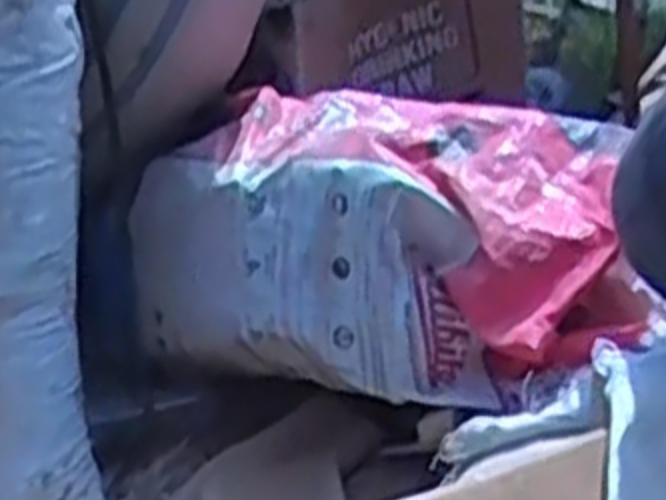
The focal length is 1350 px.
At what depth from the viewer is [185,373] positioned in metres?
1.830

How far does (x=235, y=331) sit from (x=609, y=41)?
1163mm

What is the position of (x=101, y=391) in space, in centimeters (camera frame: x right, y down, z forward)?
(-31.5, 19.2, 182.5)

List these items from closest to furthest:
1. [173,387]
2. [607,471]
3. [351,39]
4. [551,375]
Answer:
[607,471] < [551,375] < [173,387] < [351,39]

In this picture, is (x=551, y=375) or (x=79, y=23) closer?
(x=551, y=375)

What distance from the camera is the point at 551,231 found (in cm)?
160.3

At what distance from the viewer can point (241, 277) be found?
1716 millimetres

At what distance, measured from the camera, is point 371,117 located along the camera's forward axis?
1792 mm

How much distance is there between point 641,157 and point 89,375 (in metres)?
0.798

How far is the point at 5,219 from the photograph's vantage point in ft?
5.153

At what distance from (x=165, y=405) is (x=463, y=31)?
0.859 metres

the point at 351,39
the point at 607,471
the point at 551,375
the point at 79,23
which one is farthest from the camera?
the point at 351,39

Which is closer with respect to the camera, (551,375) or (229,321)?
(551,375)

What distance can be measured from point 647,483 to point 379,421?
1.908ft

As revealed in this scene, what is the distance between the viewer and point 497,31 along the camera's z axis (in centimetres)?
234.7

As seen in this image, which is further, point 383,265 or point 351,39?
point 351,39

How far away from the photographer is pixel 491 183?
1.643m

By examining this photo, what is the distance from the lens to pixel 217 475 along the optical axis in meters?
1.682

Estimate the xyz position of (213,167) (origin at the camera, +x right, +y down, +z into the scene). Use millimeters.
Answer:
(-161, -111, 1806)

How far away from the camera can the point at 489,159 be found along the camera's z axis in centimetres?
166.8

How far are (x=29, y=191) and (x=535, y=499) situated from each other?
0.733 metres

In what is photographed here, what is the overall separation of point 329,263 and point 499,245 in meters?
0.212

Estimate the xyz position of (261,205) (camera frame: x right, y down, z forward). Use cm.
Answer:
(-9.1, -5.7, 170.1)
